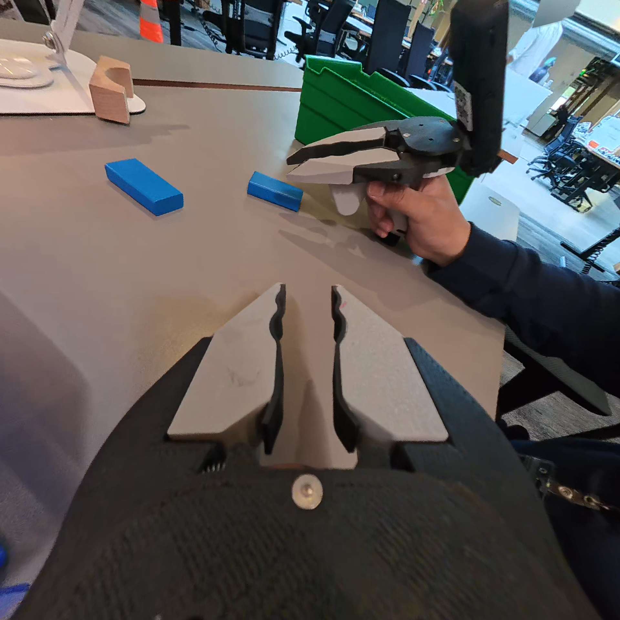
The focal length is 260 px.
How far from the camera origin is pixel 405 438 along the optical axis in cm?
6.3

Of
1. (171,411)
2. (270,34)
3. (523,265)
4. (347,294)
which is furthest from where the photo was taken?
(270,34)

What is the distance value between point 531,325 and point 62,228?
45.5 centimetres

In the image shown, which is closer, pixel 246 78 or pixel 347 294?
pixel 347 294

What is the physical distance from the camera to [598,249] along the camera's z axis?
112.42 inches

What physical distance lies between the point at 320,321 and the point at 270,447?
0.346 ft

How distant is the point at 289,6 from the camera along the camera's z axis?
368.1 centimetres

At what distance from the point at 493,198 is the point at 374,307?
0.590 metres

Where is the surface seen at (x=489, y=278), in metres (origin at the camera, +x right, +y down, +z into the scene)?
(0.194, -0.034, 0.282)

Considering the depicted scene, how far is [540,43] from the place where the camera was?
1646 millimetres

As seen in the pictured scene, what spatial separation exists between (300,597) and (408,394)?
0.049m

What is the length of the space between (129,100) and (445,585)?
482 millimetres

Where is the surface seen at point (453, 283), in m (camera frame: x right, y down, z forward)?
(0.167, -0.031, 0.302)

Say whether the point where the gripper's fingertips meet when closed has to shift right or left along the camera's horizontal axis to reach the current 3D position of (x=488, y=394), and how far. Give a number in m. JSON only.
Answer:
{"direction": "right", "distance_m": 0.162}

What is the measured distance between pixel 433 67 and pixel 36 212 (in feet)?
19.700

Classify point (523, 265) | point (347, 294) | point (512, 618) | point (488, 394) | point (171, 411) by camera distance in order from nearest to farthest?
point (512, 618), point (171, 411), point (347, 294), point (488, 394), point (523, 265)

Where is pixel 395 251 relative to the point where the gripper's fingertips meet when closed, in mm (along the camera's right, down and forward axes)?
(108, -59, 175)

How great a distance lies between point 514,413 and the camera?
129.0 cm

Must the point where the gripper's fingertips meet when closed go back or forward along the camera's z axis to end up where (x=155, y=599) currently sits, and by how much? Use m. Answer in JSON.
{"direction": "back", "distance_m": 0.115}

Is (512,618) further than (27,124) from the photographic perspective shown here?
No

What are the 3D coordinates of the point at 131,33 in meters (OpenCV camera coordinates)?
(-1.818, -2.826, 2.655)

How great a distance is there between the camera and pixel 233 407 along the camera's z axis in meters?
0.070

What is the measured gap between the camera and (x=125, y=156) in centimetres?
26.4

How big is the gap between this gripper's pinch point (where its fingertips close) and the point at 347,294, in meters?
0.036

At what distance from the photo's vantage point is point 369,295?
10.29 inches

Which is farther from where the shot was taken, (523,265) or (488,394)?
(523,265)

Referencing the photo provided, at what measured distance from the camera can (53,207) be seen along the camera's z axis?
20.0cm
